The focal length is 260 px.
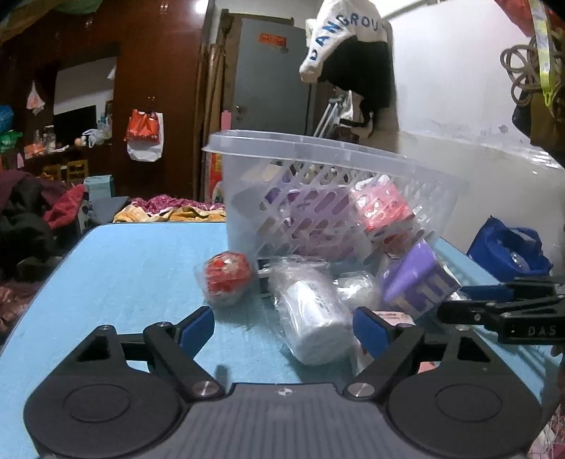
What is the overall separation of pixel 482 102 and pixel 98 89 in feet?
10.479

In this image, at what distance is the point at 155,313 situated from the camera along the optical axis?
0.625 ft

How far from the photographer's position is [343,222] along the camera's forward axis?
0.245m

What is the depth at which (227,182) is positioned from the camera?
8.76 inches

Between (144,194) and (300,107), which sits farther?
(300,107)

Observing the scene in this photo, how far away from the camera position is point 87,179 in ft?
6.082

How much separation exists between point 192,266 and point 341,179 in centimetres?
16.7

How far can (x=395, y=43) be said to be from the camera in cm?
96.3

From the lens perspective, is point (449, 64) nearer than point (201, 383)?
No

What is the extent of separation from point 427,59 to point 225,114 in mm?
2009

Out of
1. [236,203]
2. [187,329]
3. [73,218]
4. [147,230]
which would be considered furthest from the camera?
[73,218]

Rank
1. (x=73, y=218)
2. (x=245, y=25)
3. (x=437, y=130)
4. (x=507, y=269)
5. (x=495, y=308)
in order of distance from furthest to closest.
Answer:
(x=245, y=25) > (x=437, y=130) > (x=73, y=218) > (x=507, y=269) > (x=495, y=308)

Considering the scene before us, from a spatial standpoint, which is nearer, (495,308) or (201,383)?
(201,383)

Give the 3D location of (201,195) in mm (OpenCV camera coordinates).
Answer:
(-780, -539, 2426)

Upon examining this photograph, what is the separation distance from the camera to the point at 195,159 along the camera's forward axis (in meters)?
2.177

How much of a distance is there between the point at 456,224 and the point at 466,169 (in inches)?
8.09

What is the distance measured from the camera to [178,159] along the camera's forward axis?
6.882 ft

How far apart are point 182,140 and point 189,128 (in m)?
0.119

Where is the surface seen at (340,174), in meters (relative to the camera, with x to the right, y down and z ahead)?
(0.049, -0.064, 0.214)

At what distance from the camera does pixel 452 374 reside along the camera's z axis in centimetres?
5.8

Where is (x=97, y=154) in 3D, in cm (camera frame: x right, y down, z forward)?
(-171.9, -89.8, 188.9)

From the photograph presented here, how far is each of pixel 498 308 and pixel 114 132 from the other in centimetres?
262.2

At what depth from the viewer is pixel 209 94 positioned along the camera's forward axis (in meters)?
2.147
